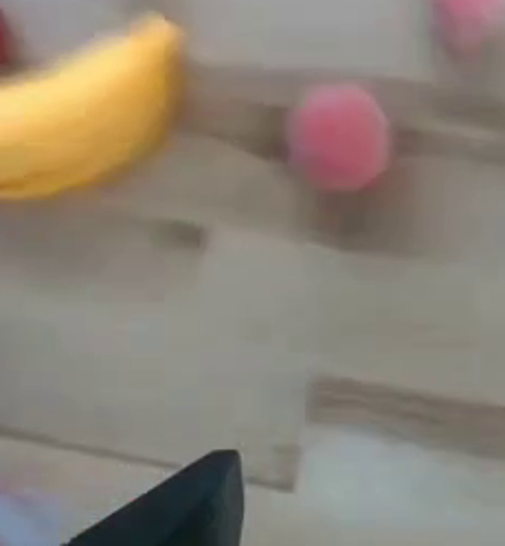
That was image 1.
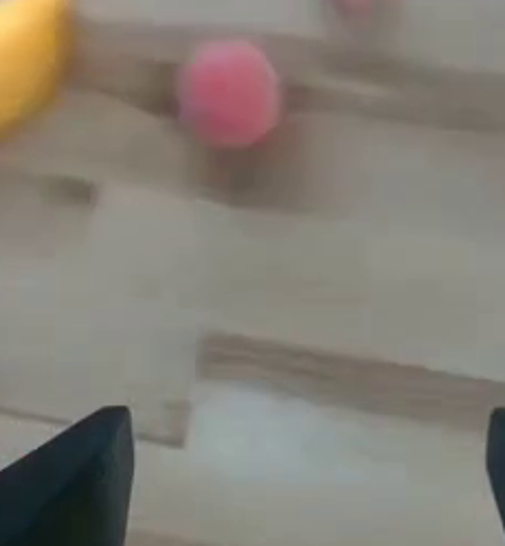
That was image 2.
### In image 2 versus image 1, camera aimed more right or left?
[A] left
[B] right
[B] right

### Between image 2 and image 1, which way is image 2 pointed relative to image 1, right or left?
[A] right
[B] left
[A] right

